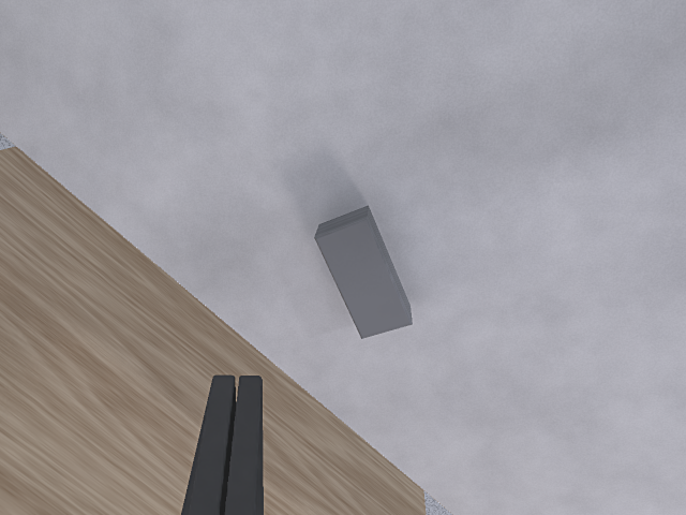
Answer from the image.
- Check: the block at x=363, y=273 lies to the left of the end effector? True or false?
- false
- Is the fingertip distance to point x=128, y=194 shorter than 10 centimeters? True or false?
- false
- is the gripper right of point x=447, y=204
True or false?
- false
